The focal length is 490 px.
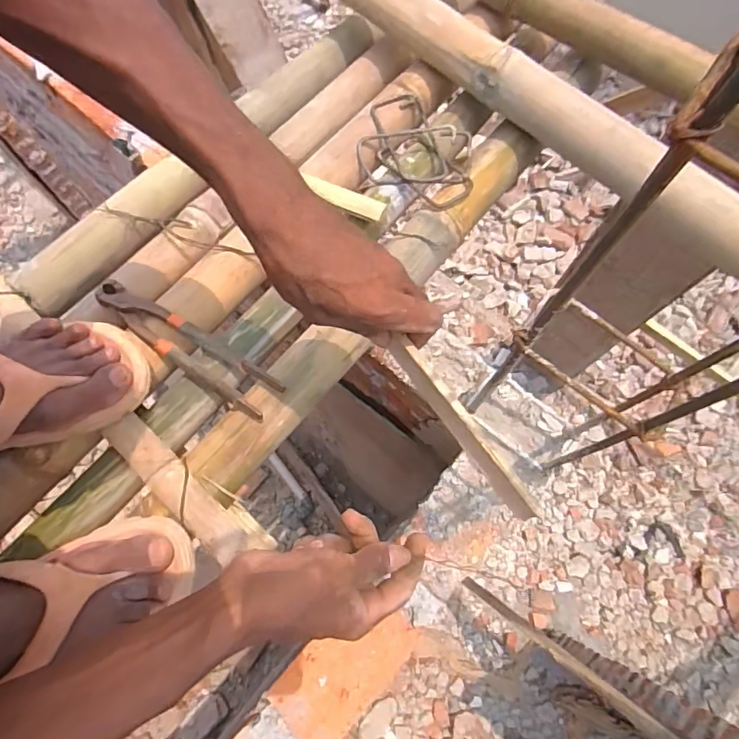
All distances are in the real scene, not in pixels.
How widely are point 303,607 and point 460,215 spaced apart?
0.431 metres

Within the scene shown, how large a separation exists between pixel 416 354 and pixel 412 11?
444mm

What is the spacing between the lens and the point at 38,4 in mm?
229

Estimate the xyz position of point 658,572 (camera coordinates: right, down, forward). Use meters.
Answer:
(1.303, 0.913, 2.230)

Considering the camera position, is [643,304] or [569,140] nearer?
[569,140]

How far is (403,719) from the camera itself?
6.671 feet

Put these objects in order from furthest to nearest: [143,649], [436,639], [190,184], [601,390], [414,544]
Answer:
[601,390], [436,639], [190,184], [414,544], [143,649]

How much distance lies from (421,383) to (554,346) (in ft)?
6.783

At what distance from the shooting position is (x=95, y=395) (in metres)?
0.452

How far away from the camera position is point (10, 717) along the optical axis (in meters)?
0.286

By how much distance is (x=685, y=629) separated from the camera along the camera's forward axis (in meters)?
2.183

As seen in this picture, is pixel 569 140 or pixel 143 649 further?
pixel 569 140

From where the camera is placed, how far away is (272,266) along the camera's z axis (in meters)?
0.304

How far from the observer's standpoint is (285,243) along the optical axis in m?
0.295

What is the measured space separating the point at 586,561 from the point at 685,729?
108.2 centimetres

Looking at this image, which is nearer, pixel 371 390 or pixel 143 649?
pixel 143 649

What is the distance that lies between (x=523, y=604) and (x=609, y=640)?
15.76 inches

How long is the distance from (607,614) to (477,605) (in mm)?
583

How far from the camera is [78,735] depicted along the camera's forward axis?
11.32 inches

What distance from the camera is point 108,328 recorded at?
48.1 centimetres

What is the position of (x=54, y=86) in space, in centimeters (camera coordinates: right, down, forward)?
(-44.1, -39.6, 69.4)

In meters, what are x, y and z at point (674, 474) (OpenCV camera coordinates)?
(1.442, 0.496, 2.340)

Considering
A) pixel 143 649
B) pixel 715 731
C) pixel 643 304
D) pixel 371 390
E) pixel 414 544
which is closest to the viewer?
pixel 143 649
